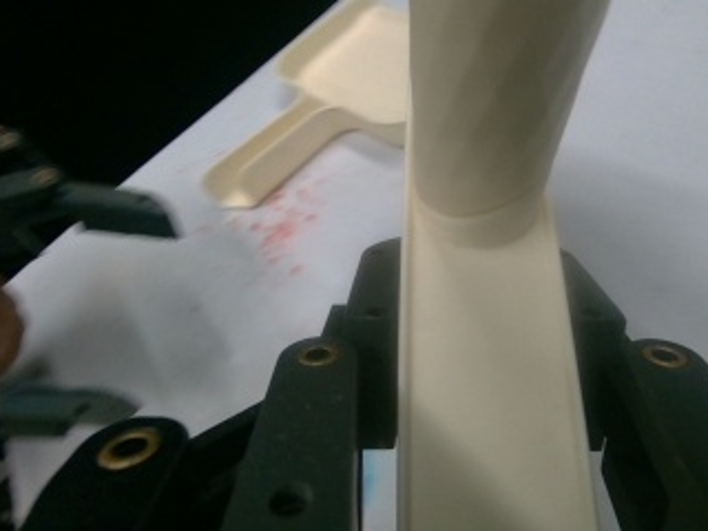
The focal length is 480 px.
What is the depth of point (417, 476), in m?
0.07
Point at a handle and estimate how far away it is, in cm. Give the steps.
Location: (277, 151)
Edges: (218, 199), (334, 107)
Apparent span = √((334 - 218)² + (199 - 107)²) = 148 px
Actual span ≈ 8.4 cm
Distance = focal length · actual span / apparent span = 480 · 8.4 / 148 = 27.2 cm
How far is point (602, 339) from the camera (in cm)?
8.1
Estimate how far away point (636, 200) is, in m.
0.18
